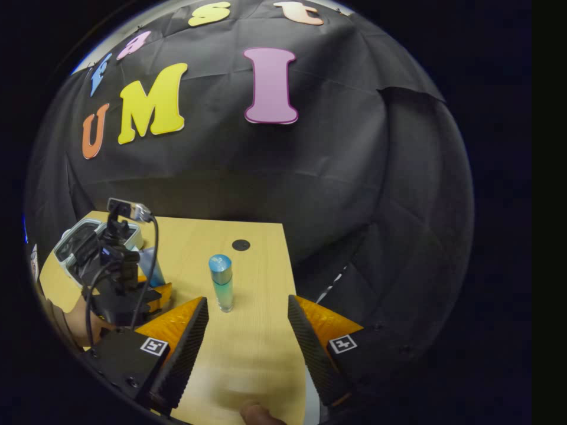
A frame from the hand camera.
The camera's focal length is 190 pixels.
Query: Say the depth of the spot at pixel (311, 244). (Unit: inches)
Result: about 33 inches
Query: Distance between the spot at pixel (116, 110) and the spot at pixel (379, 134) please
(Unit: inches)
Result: about 41 inches
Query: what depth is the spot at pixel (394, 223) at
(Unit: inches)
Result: about 25 inches
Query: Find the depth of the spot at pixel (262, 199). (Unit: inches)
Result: about 28 inches
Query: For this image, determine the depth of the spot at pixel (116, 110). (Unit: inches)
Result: about 18 inches
